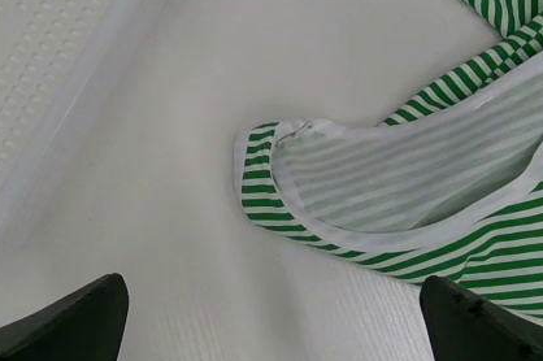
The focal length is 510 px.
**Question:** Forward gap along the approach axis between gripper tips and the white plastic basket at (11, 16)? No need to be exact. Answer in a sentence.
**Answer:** The gripper's remaining advance to be level with the white plastic basket is 277 mm.

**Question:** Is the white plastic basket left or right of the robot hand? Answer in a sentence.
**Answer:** Measured against the claw, the white plastic basket lies left.

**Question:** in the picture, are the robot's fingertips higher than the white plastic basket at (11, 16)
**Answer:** No.

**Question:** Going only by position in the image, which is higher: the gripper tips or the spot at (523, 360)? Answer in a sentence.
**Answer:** The gripper tips are higher in the image.

